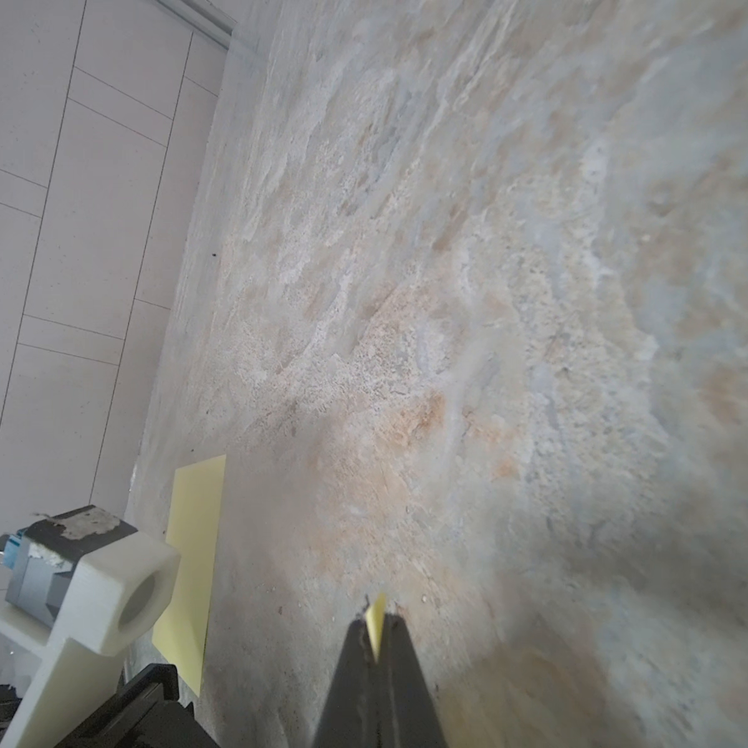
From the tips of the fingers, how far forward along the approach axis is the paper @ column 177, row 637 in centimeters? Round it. Approximately 15 cm.
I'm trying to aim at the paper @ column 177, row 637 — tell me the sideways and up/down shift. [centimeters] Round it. Just 16 cm left and 22 cm down.
